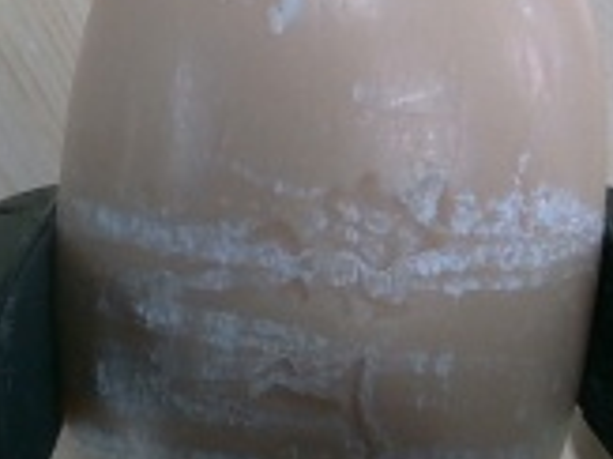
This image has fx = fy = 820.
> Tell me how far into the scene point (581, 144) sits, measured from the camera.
about 0.070 m
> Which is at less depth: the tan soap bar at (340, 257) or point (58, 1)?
the tan soap bar at (340, 257)
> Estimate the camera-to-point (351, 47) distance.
about 0.061 m
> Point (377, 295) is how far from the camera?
about 0.064 m
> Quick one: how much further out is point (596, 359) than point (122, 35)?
about 0.025 m
